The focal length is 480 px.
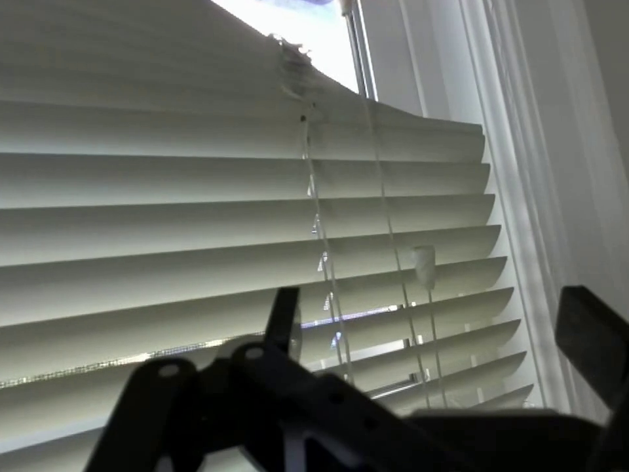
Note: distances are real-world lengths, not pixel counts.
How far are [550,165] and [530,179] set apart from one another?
0.056 ft

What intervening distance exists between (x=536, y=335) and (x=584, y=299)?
0.165 metres

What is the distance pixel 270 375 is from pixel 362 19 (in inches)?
11.05

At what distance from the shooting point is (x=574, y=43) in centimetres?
33.5

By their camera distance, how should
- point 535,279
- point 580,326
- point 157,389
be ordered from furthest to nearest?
point 535,279
point 580,326
point 157,389

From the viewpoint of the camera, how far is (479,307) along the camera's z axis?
304 millimetres

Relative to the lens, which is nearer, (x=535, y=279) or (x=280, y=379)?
(x=280, y=379)

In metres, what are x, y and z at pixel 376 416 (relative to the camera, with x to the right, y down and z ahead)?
(0.011, 0.033, 0.086)

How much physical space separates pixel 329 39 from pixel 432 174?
0.397ft

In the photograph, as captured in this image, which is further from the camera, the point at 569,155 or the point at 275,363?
the point at 569,155

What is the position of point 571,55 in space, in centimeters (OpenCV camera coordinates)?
(18.2, -12.8, 33.1)

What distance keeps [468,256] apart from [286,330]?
0.207m

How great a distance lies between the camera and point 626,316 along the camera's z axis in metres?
0.305

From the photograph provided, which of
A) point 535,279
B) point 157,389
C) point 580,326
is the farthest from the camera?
point 535,279

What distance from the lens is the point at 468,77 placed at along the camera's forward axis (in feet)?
1.044

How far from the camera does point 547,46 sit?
321mm

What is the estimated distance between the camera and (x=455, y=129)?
1.021 ft

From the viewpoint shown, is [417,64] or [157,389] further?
[417,64]

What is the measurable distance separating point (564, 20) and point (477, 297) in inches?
8.23

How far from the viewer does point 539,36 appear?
32.0cm

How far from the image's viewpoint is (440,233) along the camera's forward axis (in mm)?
301

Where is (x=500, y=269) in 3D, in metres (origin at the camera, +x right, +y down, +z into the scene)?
(0.121, 0.022, 0.306)

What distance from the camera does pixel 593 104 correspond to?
0.332 m
